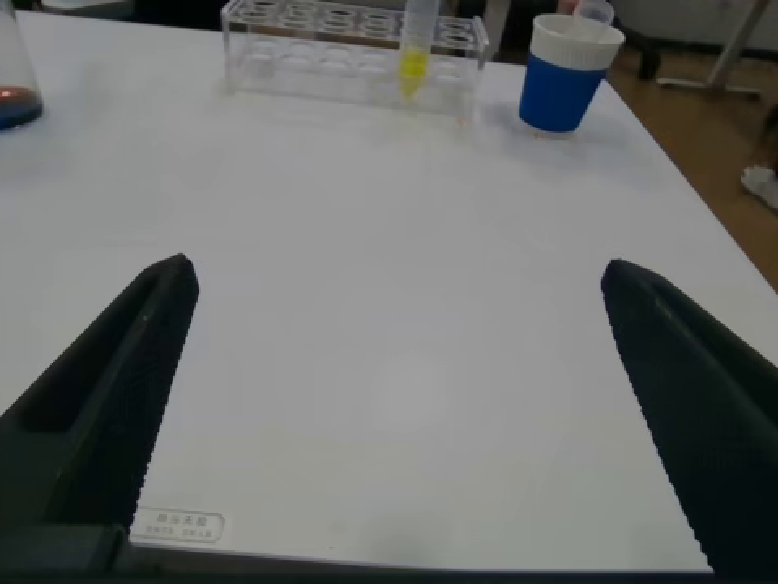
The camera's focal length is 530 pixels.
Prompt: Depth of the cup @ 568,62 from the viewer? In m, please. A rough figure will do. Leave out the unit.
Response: 0.44

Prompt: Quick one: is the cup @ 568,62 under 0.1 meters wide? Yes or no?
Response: Yes

